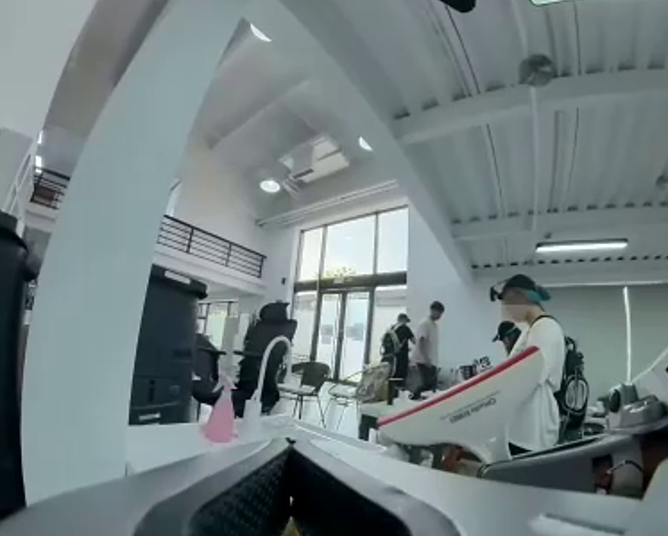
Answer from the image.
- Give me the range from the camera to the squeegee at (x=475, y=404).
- 0.19 metres
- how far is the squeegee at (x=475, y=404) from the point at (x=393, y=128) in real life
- 2.20 metres
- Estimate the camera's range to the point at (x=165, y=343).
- 0.90 metres
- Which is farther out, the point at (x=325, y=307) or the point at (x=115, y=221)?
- the point at (x=325, y=307)
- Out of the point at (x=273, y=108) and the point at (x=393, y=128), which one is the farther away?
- the point at (x=273, y=108)
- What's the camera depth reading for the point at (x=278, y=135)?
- 5.68 metres
